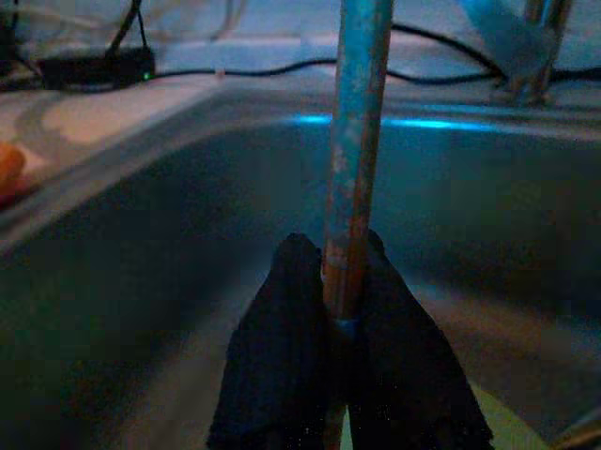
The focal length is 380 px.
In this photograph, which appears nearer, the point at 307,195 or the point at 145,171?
the point at 145,171

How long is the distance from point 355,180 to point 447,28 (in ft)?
1.009

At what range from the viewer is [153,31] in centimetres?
43.8

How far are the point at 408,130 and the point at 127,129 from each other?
0.228 m

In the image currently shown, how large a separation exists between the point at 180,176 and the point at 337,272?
0.246m

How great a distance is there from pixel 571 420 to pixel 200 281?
287mm

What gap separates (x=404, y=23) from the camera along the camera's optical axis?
31.7 centimetres

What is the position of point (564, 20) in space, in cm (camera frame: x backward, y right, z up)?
(-24.8, 17.5, 13.5)

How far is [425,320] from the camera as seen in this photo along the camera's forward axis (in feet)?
0.212

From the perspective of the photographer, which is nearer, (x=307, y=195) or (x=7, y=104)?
(x=307, y=195)

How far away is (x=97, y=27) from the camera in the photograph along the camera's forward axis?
18.38 inches

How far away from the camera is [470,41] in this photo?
30.1 cm

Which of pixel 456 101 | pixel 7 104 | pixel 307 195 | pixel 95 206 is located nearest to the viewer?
pixel 95 206

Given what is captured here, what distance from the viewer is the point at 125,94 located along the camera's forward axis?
16.05 inches

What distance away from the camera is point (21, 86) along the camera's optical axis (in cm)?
47.8

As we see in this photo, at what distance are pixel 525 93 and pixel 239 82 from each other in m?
0.260

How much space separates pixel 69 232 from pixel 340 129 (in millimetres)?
218

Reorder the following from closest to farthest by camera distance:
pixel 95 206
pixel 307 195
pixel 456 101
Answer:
1. pixel 95 206
2. pixel 456 101
3. pixel 307 195

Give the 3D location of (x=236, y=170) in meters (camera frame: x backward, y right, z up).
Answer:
(-0.316, -0.054, 0.045)

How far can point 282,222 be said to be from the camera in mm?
348

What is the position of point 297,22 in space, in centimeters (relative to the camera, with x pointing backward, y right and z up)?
(-37.3, -0.3, 20.2)

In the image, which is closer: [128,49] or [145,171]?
[145,171]

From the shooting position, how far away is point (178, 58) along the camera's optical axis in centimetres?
44.5
